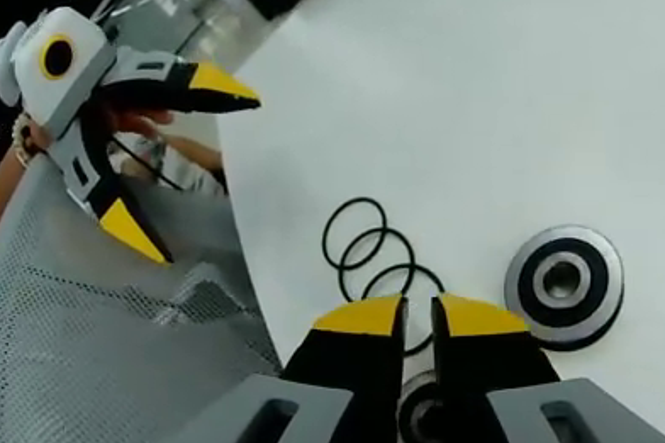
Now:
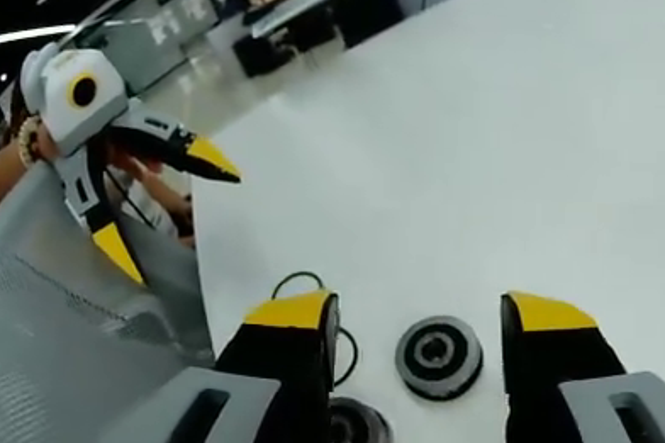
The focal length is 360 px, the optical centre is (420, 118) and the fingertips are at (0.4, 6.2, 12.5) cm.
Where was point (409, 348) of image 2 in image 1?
[525, 280]
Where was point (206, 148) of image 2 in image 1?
[211, 77]
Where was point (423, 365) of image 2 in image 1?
[546, 305]
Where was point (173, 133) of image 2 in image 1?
[171, 70]
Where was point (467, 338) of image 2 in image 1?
[606, 255]
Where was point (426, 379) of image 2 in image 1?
[551, 325]
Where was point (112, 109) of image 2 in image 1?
[98, 67]
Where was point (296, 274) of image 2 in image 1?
[350, 201]
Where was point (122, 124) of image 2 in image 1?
[113, 80]
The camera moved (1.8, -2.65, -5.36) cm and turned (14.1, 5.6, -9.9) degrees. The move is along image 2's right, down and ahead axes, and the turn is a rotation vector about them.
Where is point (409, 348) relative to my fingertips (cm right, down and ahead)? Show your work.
In image 1: (525, 280)
Lens distortion: too large to triangulate
Estimated depth ≈ 14.8 cm
Right of the camera ≈ -0.5 cm
Down from the camera ≈ 11.1 cm
Offset = (right, down, depth) - fingertips = (-0.5, 11.1, 14.8) - (0.4, 6.2, 12.5) = (-0.9, 4.9, 2.3) cm
Between the fingers? no
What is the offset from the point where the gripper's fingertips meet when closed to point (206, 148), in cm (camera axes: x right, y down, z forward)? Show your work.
In image 1: (211, 77)
Lens distortion: too large to triangulate
Estimated depth ≈ 23.0 cm
Right of the camera ≈ -15.7 cm
Down from the camera ≈ 2.2 cm
Offset = (right, down, depth) - fingertips = (-15.7, 2.2, 23.0) - (0.4, 6.2, 12.5) = (-16.1, -4.0, 10.5) cm
Between the fingers? no
